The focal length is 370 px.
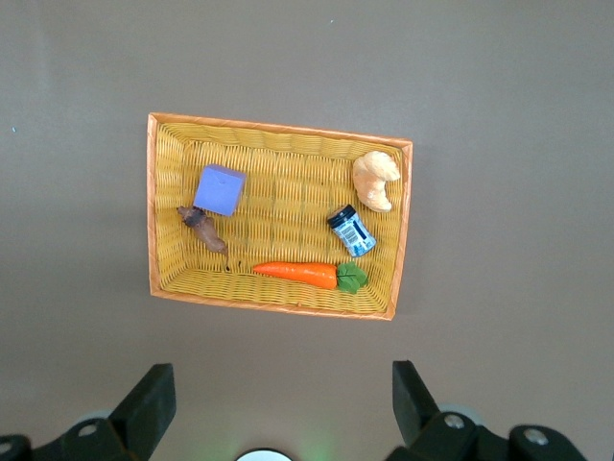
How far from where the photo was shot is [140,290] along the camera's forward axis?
653mm

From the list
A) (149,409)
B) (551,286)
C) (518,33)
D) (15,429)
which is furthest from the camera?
(15,429)

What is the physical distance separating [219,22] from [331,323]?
1.744 feet

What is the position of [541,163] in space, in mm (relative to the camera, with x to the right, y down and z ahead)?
(389, -114, 616)

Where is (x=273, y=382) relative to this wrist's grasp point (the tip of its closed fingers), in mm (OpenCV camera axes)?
(-54, 217, 517)

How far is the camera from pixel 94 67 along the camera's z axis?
59.3cm

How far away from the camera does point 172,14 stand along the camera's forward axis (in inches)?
22.84

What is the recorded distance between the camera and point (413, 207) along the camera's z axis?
2.061 ft

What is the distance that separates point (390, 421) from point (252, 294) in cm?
36.3

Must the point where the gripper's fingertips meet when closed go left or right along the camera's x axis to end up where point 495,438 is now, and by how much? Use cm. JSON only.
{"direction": "right", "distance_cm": 6.4}

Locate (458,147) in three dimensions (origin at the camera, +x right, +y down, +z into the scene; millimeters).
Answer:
(247, -140, 612)

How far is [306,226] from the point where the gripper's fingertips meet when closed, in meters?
0.47

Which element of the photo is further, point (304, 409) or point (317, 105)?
point (304, 409)

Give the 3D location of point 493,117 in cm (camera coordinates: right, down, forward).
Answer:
(30.2, -18.7, 60.4)

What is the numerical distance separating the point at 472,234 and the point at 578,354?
308 mm

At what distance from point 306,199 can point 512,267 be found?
379 millimetres

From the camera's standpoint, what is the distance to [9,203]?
62.8 cm

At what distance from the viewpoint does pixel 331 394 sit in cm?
68.5

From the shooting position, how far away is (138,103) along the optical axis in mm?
602

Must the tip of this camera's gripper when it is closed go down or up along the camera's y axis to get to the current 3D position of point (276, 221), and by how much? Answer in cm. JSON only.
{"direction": "up", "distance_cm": 7.8}

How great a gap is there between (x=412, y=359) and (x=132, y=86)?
2.197ft

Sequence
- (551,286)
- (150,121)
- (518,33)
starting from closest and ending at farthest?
(150,121)
(518,33)
(551,286)

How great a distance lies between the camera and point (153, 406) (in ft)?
0.42

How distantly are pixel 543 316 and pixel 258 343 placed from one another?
0.51 meters

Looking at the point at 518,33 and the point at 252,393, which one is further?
the point at 252,393

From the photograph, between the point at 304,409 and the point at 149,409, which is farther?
the point at 304,409

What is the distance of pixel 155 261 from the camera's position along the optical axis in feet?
1.90
